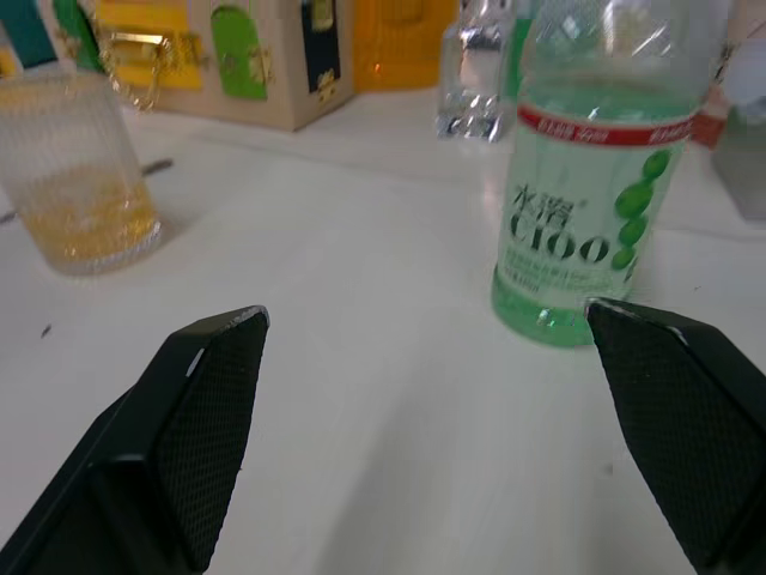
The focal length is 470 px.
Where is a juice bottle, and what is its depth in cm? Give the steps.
Position in the image: (585, 204)
Edges: (513, 143), (670, 180)
Span in the image = sqrt((670 - 513)**2 + (180 - 143)**2) = 161 px
Real span ~ 5.8 cm
Depth = focal length * real span / span in the image = 470 * 5.8 / 161 = 16.9 cm
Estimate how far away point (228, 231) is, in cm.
29.5
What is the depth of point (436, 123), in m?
0.41
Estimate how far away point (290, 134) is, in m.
0.42
